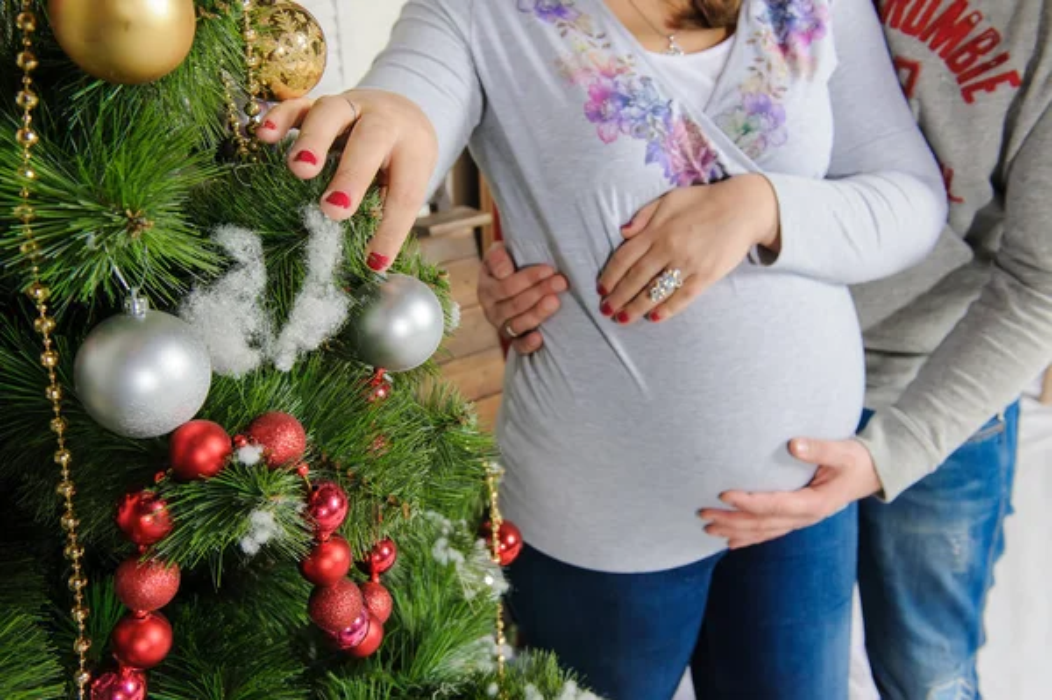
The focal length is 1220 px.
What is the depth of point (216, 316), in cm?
79.6
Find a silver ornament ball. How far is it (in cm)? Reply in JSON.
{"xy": [142, 372], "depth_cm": 70.6}
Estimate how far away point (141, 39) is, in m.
0.676
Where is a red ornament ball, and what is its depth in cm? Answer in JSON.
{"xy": [146, 585], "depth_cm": 76.7}
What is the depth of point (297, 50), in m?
0.906
